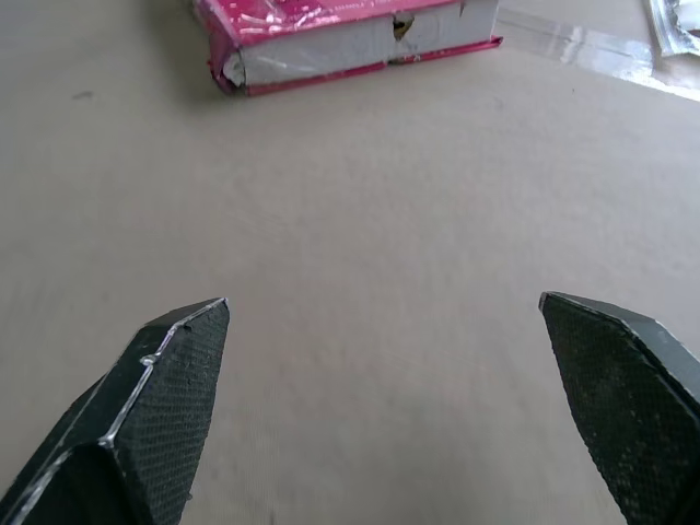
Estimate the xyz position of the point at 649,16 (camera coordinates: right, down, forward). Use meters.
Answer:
(0.178, -0.146, 0.249)

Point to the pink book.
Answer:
(340,32)

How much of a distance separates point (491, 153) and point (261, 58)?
0.107m

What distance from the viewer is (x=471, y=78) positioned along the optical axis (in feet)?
0.691

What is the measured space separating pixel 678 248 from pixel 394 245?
96mm

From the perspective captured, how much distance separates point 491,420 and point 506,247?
6.0 cm

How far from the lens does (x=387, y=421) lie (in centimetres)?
10.5

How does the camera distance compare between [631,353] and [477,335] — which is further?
[477,335]

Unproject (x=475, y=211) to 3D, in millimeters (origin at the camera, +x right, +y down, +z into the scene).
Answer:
(46, -19, 153)

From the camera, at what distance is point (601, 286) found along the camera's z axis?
0.132m

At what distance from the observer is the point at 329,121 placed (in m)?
0.186

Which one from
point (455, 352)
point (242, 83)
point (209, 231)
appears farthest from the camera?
point (242, 83)

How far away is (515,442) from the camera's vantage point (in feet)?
0.330

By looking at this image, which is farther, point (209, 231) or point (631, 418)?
point (209, 231)

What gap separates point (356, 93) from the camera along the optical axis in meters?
0.200

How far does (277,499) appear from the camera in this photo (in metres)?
0.094

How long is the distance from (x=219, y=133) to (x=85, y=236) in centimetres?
6.8

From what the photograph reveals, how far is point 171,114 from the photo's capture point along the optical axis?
187 mm
